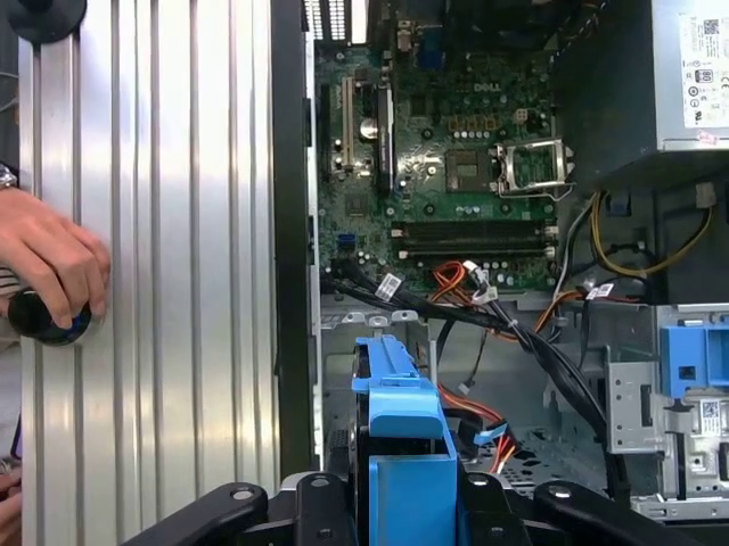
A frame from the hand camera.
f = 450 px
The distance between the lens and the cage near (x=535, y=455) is 0.405 metres.
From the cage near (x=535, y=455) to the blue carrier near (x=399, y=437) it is 0.349 metres.
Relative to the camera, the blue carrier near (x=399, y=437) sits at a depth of 0.113 metres.
